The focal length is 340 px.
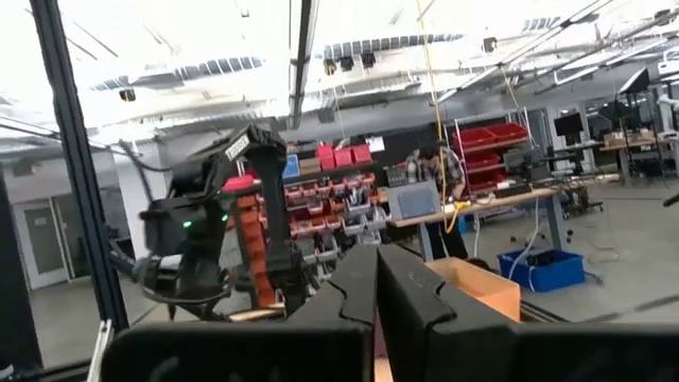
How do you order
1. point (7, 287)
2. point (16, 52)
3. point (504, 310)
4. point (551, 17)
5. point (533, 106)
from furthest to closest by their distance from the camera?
point (533, 106)
point (551, 17)
point (16, 52)
point (7, 287)
point (504, 310)

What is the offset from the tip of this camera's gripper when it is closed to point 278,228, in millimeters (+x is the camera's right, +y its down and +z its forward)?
(-145, 57, 626)

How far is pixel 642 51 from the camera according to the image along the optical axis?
4.449m

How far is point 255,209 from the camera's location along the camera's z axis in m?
2.830

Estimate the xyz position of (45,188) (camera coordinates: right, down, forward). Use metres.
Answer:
(-3.619, -0.059, 4.152)

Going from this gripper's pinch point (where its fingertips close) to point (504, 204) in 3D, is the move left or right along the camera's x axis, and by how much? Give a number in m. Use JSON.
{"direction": "right", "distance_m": 1.154}

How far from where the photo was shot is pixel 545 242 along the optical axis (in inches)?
127.60

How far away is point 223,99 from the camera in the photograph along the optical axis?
177.16 inches

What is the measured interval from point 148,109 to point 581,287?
192.20 inches

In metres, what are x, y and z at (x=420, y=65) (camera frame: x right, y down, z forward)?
(1.046, -1.690, 4.530)

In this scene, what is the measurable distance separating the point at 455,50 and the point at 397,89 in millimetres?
877

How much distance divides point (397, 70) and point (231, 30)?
6.988ft

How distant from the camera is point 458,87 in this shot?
15.393 ft

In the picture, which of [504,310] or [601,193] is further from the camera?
[601,193]

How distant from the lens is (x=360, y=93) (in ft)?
14.967

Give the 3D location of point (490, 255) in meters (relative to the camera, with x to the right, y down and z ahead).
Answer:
(1.460, 0.607, 3.353)

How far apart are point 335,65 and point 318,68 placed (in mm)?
243

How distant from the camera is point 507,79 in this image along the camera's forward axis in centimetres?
464.3

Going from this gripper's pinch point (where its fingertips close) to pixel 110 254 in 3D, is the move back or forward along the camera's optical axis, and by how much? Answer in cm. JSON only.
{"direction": "forward", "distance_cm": 56.9}

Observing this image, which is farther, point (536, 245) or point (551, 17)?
point (551, 17)

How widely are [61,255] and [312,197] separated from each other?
3.706 m

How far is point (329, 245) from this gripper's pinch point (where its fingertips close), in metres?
2.421

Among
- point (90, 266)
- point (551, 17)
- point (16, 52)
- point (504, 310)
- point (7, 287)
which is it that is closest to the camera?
point (504, 310)

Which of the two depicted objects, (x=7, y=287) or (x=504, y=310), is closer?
(x=504, y=310)

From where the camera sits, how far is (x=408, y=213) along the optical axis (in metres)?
2.440

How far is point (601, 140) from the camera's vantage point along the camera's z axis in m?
4.356

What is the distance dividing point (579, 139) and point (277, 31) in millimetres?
3973
